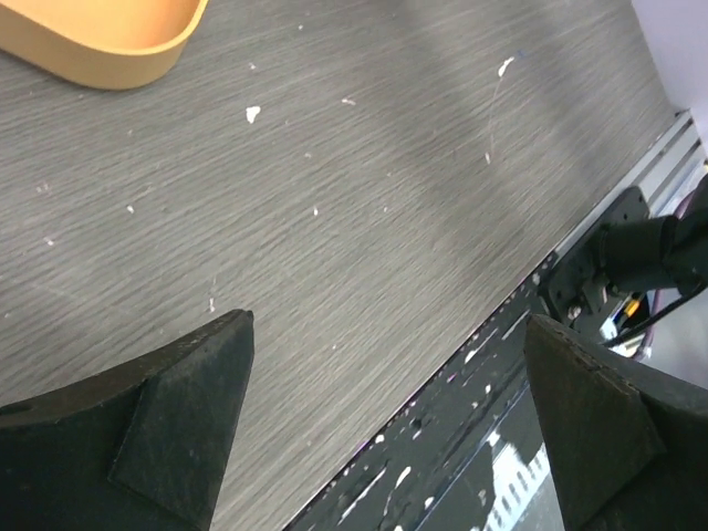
> What's the remaining forward stroke to the oval tan tray at <74, 39>, in inches? A rough figure will do. Return JSON.
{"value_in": 4}
> Does reaching the oval tan tray at <74, 39> mean moving the hand left or right? Return JSON.
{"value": "left"}
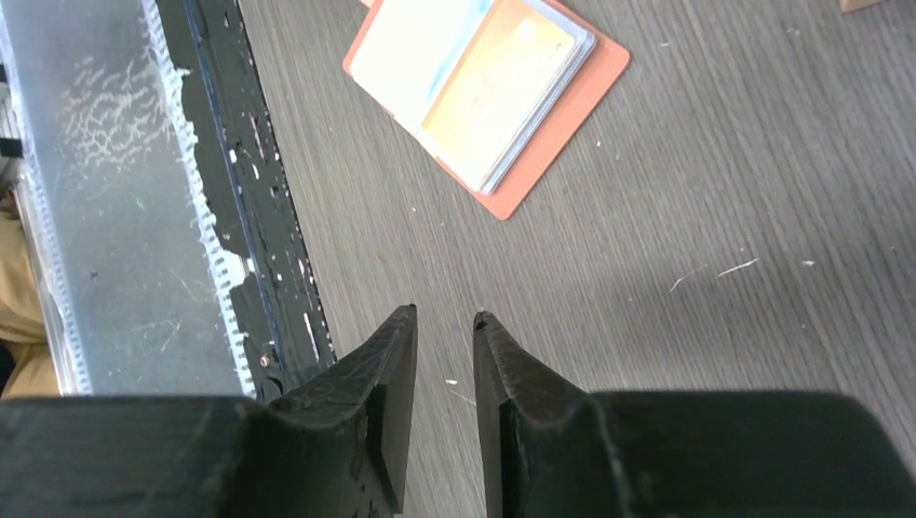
> What's the remaining forward stroke to the gold credit card at <513, 62>, in inches? A rough figure will do. Return JSON.
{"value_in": 6}
> Does reaching the card holder at <605, 64> mean moving the hand left or right? Return JSON.
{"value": "right"}
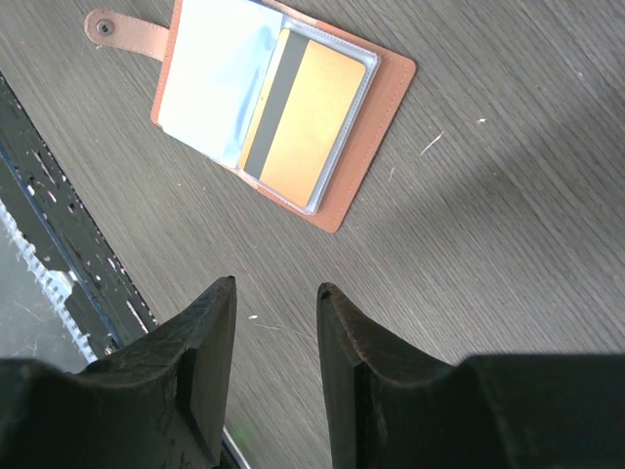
> What's the remaining forward stroke to the gold credit card at <314, 75>, in inches? A rough figure will do. Return JSON.
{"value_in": 5}
> Does reaching the card holder at <134, 34> mean moving the hand left or right? Return JSON.
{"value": "left"}
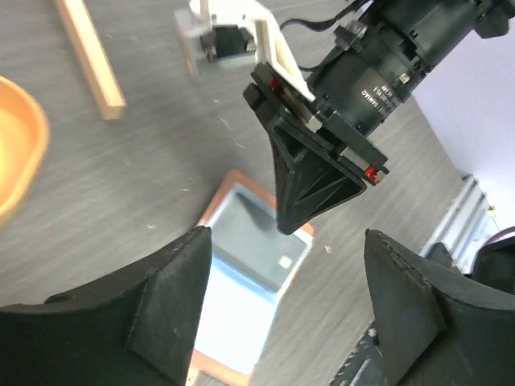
> What's the remaining forward stroke to the oval tan tray at <0, 126>, in inches? A rough figure will do. Return JSON.
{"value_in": 4}
> Does reaching the oval tan tray at <0, 126> mean moving the hand left or right? Return JSON.
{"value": "left"}
